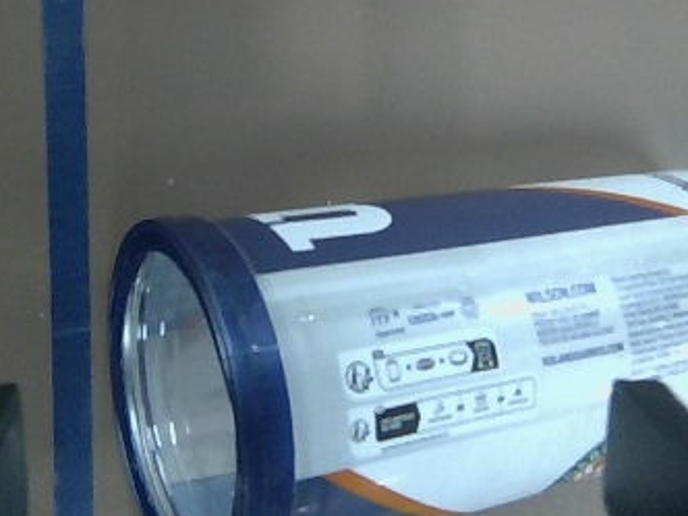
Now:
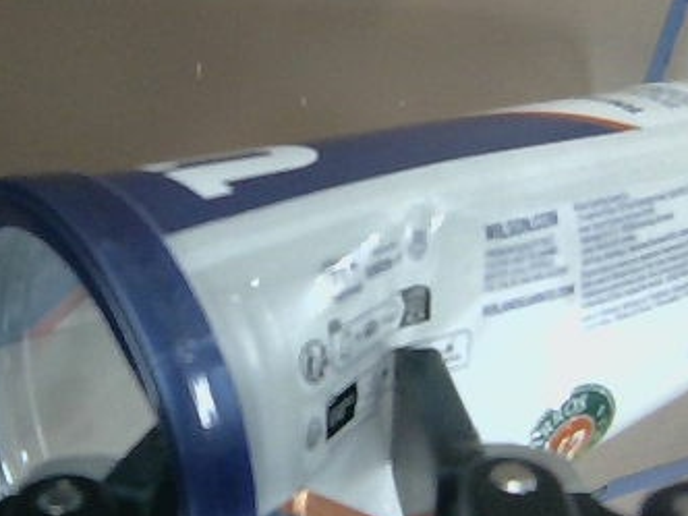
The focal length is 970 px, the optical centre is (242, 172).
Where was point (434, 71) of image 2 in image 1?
[528, 168]
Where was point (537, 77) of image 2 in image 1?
[631, 154]
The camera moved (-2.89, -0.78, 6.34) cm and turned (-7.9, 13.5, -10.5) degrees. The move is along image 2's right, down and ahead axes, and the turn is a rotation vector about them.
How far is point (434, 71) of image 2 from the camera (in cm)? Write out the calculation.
Same point in image 1: (528, 168)
Lens distortion: small
Without the rotation = (528, 168) rotated by (7.9, -13.5, 10.5) degrees = (302, 67)
Disparity in x = 302 - 434 = -132 px
Pixels from centre = 302 - 242 = 60 px
Depth = (focal length * move right - pixels from centre * move ahead) / disparity = (970 * (-2.89) - 60 * 6.34) / (-132) = (-2803.3 - 380.4) / (-132) = -3183.7 / (-132) = 24.1 cm
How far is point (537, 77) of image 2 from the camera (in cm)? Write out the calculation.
Same point in image 1: (631, 154)
Lens distortion: small
Without the rotation = (631, 154) rotated by (7.9, -13.5, 10.5) degrees = (396, 72)
Disparity in x = 396 - 537 = -141 px
Pixels from centre = 396 - 242 = 154 px
Depth = (focal length * move right - pixels from centre * move ahead) / disparity = (970 * (-2.89) - 154 * 6.34) / (-141) = (-2803.3 - 976.36) / (-141) = -3779.66 / (-141) = 26.8 cm
